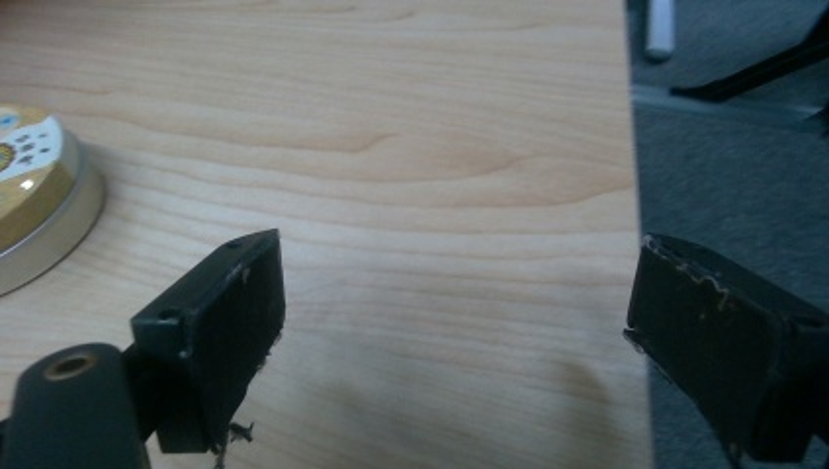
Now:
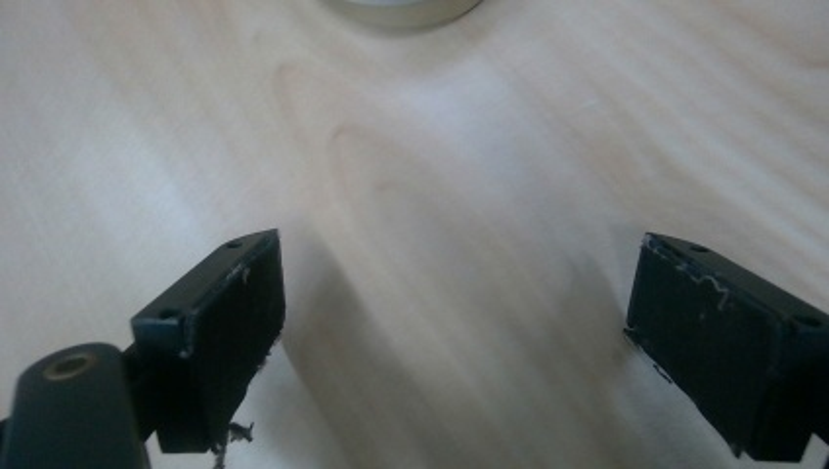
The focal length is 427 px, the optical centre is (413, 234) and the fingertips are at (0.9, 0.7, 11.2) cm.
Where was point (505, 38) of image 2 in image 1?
[118, 249]
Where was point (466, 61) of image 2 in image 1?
[88, 284]
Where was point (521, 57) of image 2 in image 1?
[140, 255]
